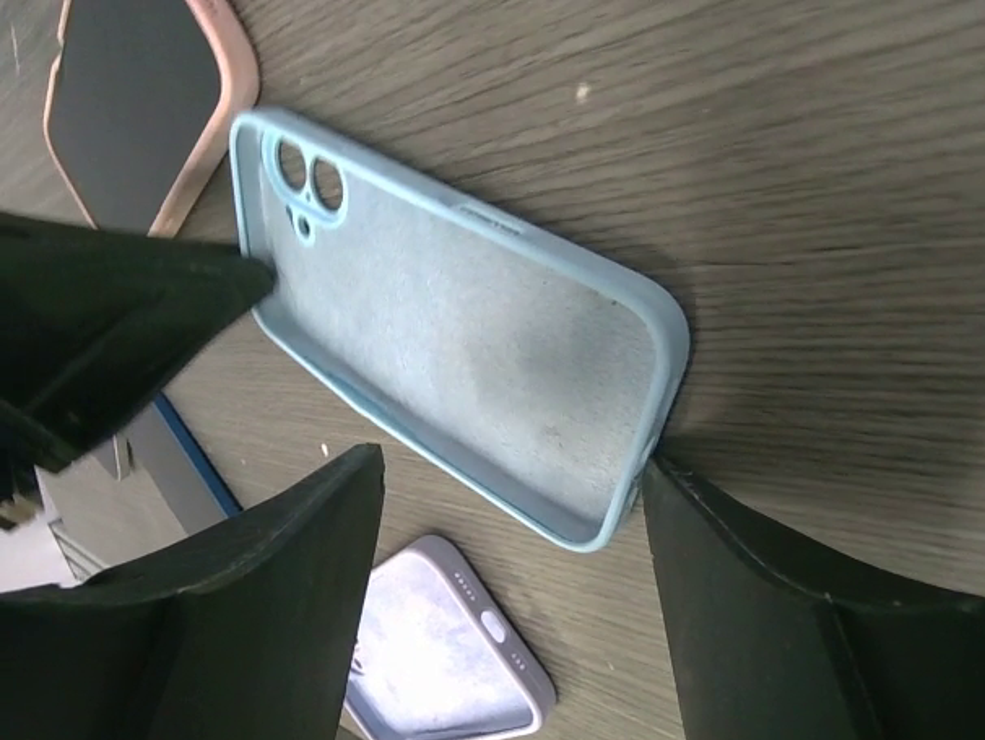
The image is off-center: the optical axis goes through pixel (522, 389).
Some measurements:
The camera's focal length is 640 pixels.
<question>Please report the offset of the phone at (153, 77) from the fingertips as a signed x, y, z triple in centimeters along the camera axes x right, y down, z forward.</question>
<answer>(-11.7, -12.0, 5.5)</answer>
